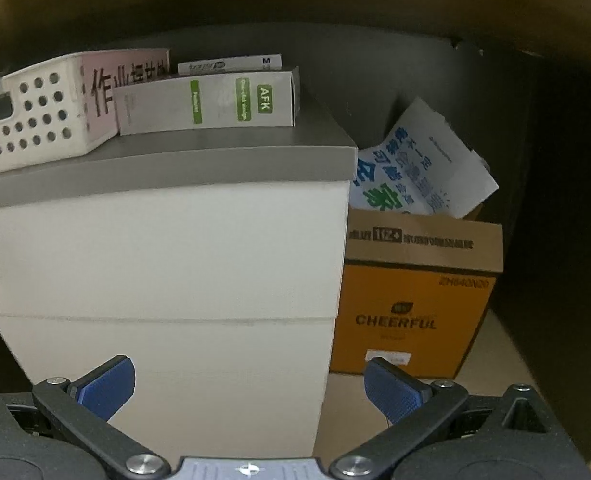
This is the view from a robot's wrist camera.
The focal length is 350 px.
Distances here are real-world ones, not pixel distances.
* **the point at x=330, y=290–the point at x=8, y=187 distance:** 0.287 meters
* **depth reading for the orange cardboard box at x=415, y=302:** 0.647 meters
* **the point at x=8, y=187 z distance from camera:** 0.231 meters
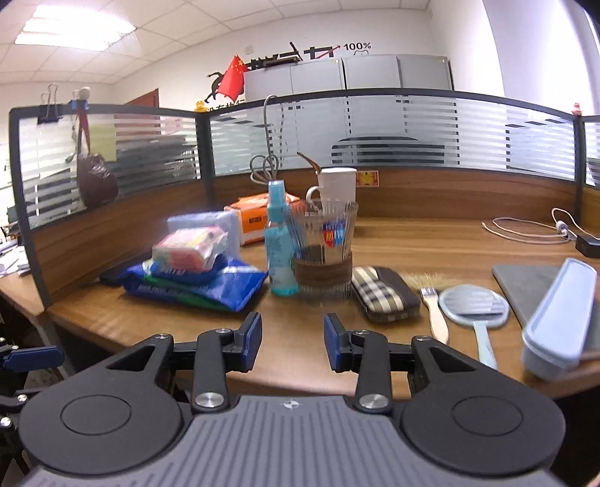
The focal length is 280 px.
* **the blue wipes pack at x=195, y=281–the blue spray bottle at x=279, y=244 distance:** 0.121 meters
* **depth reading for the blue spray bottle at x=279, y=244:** 0.354 meters
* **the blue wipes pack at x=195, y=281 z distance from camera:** 0.356 meters
